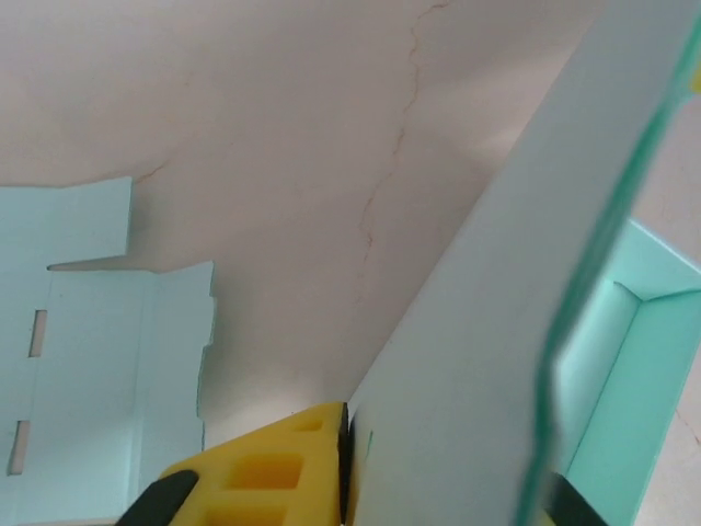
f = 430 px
Operator: The surface at (664, 259) to the surface at (314, 143), how far? Roughly is fine.
Robot: Somewhere around 18 cm.
Operator: Camera-to-surface at (79, 468) range? Roughly is fine.
Robot: 17 cm from the camera.
Operator: closer to camera: the surface at (88, 312) or the surface at (369, 152)?
Robot: Should be the surface at (88, 312).
Operator: Need to know if the surface at (314, 143) is further from the camera than the surface at (158, 370). Reply YES or NO.
Robot: YES
